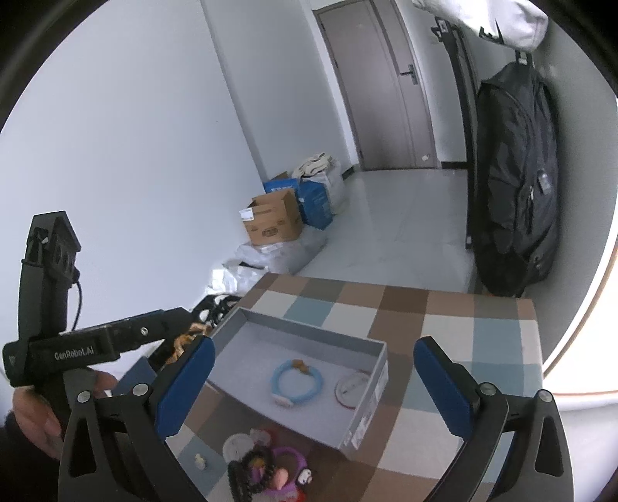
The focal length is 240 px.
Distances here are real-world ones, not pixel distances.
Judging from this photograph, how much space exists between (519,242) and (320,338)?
36.2 centimetres

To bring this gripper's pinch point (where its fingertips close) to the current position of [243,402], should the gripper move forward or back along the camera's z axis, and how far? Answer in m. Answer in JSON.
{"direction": "forward", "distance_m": 0.034}

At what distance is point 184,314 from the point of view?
148 millimetres

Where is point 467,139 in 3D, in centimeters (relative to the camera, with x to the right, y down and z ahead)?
(55.6, -47.6, 64.8)

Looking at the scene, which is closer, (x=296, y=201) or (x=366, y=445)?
(x=366, y=445)

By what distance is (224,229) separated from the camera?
113.5cm

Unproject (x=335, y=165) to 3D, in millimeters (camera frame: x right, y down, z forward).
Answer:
(128, -686, 1475)

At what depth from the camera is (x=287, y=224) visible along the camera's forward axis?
1.127m

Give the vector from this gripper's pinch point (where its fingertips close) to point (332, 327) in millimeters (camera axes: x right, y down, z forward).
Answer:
(20, 37, 163)

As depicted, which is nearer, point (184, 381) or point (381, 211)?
point (184, 381)

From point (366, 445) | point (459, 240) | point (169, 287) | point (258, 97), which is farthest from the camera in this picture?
point (258, 97)

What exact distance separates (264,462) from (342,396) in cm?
10.0

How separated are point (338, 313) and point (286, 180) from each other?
1108 millimetres

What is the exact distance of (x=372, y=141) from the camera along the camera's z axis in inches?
83.91

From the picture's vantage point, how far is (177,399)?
6.5cm

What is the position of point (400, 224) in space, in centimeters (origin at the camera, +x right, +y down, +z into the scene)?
(47.9, -24.8, 127.7)

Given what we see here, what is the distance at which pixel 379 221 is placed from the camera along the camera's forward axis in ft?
4.471

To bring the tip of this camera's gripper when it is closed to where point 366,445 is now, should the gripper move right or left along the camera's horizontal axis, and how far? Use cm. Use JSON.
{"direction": "right", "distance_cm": 4.3}

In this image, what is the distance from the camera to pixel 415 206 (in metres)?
1.423

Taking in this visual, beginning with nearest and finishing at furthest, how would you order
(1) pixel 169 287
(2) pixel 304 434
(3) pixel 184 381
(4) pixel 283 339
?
(3) pixel 184 381 < (2) pixel 304 434 < (4) pixel 283 339 < (1) pixel 169 287

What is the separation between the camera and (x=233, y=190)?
3.770ft

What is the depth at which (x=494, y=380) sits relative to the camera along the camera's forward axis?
0.162 metres

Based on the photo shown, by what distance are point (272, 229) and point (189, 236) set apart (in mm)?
405

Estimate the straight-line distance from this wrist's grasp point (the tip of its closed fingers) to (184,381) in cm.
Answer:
7.6

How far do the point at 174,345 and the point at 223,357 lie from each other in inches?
32.37

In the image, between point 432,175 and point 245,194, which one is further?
point 432,175

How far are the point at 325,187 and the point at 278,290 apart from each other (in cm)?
117.5
